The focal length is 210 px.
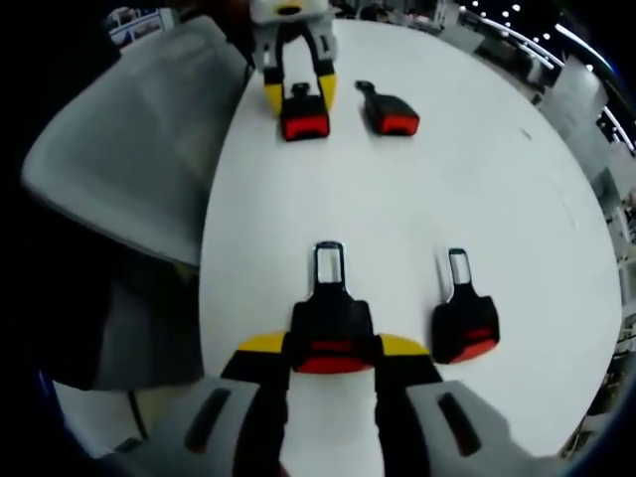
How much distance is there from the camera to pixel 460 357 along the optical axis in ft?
0.335

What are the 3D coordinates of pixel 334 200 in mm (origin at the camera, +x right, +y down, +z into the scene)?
(8, -36, 175)

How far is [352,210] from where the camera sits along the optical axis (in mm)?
171

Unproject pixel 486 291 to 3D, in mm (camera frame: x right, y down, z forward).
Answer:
(141, 42, 141)

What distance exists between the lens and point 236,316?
0.452 ft

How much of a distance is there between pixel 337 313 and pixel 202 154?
23.0 centimetres

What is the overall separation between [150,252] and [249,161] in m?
0.132

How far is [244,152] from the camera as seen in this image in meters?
0.202

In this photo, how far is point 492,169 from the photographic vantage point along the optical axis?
0.200 m

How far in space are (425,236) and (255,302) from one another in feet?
0.473

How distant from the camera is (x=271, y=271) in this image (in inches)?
5.95

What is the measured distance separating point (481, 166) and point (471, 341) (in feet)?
0.709

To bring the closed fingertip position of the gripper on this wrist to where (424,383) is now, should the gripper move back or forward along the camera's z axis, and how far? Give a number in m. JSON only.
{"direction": "back", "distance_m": 0.068}

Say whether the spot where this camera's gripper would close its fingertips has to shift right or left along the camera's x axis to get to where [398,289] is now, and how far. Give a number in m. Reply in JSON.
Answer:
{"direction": "right", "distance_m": 0.050}

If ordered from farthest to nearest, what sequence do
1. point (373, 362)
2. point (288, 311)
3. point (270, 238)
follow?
1. point (270, 238)
2. point (288, 311)
3. point (373, 362)

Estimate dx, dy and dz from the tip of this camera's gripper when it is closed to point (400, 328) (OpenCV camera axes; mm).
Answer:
(50, -1, 8)

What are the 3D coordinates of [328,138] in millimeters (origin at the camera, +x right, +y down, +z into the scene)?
(3, -113, 206)

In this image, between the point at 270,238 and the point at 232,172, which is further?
the point at 232,172

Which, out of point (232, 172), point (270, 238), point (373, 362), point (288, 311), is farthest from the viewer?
point (232, 172)

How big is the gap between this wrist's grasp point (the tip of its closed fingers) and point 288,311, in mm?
36

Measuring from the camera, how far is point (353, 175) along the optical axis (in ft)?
0.608

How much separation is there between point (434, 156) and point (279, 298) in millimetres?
215

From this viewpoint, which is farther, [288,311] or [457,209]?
[457,209]

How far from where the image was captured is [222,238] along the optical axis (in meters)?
0.162

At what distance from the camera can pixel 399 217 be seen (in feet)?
0.551

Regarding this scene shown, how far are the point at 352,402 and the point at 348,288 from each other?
84 mm

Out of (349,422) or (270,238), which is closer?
(349,422)
